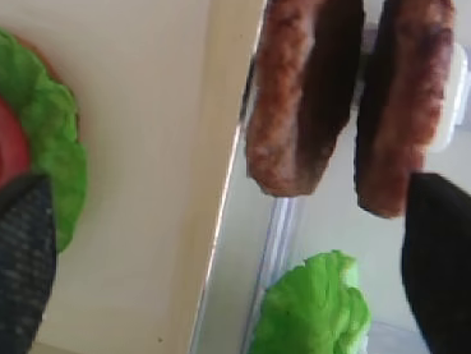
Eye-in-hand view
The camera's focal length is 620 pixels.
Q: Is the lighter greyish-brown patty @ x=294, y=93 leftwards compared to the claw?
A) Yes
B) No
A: B)
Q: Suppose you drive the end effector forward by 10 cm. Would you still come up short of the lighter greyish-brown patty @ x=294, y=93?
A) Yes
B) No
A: B)
